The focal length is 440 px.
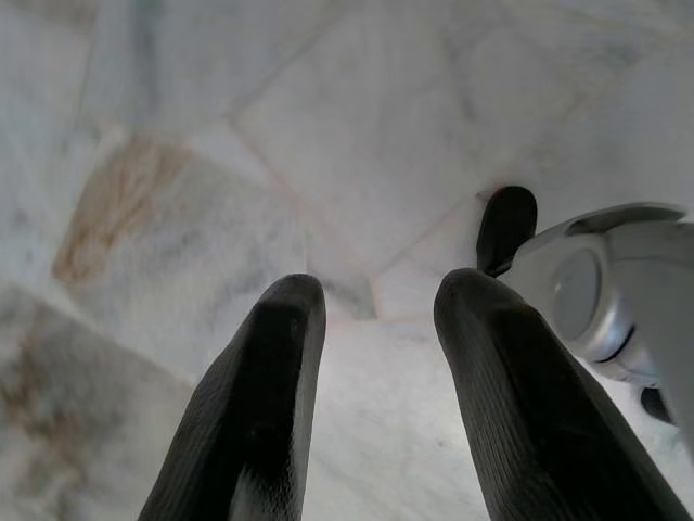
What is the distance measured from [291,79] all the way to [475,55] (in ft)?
0.873

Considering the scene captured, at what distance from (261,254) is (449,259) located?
278 mm

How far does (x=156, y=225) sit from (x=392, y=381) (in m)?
0.431

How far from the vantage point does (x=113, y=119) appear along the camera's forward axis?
0.685 m

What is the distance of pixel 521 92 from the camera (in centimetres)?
62.3

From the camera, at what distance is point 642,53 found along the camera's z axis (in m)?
0.615

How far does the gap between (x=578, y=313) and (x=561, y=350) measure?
23.3 centimetres

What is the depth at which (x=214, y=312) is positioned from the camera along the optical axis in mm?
681

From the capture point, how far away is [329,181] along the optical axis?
64.9 centimetres

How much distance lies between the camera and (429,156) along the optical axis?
2.082 feet

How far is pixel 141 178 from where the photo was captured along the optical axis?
2.222 feet

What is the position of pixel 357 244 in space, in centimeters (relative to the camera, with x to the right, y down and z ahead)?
(1.0, -2.1, 65.2)

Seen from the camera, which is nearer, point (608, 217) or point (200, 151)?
point (608, 217)

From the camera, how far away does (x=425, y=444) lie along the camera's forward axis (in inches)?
26.30

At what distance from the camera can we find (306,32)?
640mm

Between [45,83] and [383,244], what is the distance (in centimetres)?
60.5

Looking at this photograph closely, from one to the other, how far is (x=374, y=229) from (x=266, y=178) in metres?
0.178

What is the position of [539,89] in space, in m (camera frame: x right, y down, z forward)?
(0.267, -0.240, 0.622)

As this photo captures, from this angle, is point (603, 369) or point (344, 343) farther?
point (344, 343)

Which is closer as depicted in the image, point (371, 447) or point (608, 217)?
point (608, 217)

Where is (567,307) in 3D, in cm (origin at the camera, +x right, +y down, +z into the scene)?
(14.3, 3.2, 29.1)
